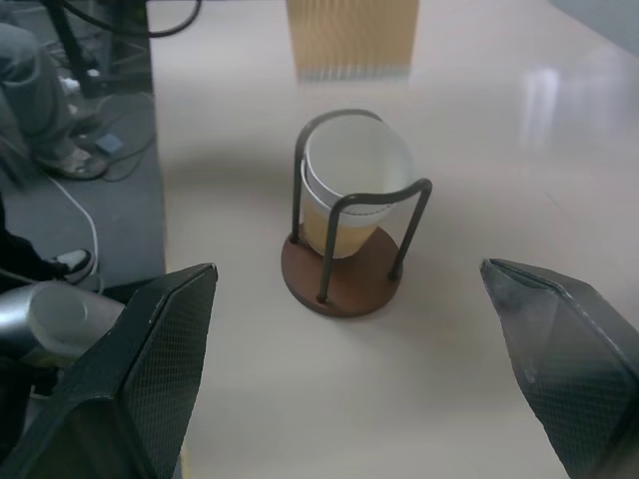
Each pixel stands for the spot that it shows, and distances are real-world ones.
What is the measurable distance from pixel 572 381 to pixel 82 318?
433mm

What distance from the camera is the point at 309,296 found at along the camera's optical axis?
30.4 cm

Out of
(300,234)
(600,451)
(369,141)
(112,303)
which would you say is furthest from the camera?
(112,303)

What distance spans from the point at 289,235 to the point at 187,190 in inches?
4.55

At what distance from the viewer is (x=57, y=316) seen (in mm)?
374

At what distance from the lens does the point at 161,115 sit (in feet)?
1.471

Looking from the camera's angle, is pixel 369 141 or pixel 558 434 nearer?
pixel 558 434

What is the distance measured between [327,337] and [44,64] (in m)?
1.402

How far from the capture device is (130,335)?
0.065 m

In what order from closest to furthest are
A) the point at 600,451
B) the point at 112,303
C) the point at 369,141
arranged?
the point at 600,451 < the point at 369,141 < the point at 112,303

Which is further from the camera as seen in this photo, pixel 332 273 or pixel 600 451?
pixel 332 273

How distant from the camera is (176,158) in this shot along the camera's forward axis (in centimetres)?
40.4

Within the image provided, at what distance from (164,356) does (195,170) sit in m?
0.350

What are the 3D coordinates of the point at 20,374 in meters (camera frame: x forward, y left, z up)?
(0.352, 0.267, -0.120)

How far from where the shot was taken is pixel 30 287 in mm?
369

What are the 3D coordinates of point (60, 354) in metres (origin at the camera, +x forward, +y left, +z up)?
(0.367, 0.241, -0.106)

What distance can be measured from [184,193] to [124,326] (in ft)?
1.068

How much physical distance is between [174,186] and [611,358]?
374mm

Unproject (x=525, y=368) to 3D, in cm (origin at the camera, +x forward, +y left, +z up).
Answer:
(8.3, -4.4, -2.7)

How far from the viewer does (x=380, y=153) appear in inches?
9.75

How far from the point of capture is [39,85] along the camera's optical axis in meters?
1.229

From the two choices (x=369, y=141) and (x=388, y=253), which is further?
(x=388, y=253)

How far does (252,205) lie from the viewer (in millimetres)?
368
